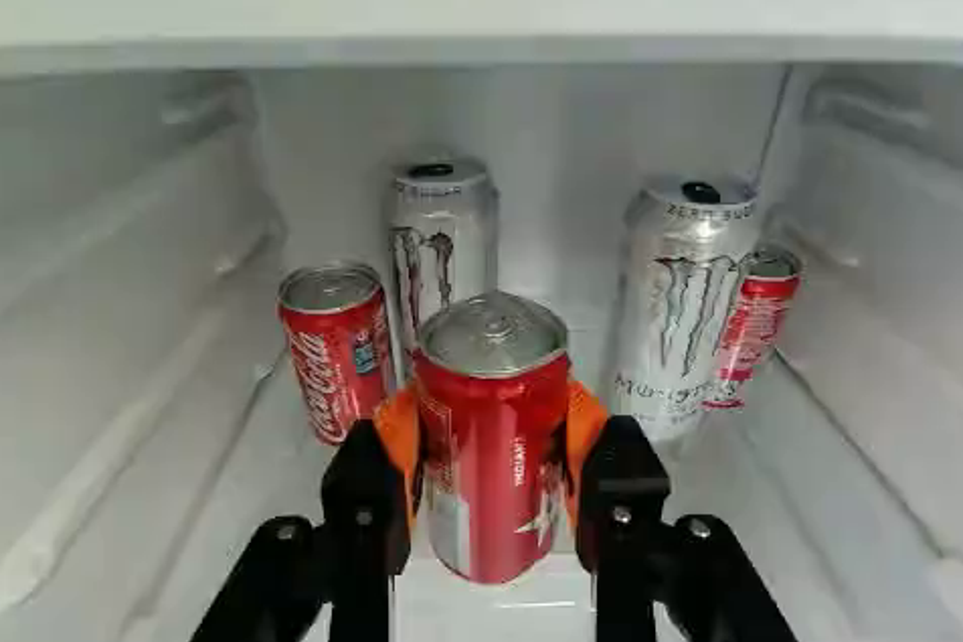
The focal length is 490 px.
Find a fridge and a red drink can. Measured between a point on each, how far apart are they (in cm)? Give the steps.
Fridge: pixel (85, 426), depth ≈ 18.9 cm
Red drink can: pixel (773, 270), depth ≈ 27.7 cm
Difference across the image ≈ 32.9 cm
Depth difference = 27.7 − 18.9 = 8.8 cm
Distance = √(difference across the image² + depth difference²) = √(32.9² + 8.8²) = 34.1 cm
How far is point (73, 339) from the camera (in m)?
0.183
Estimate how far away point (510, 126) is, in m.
0.339
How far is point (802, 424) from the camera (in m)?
0.339
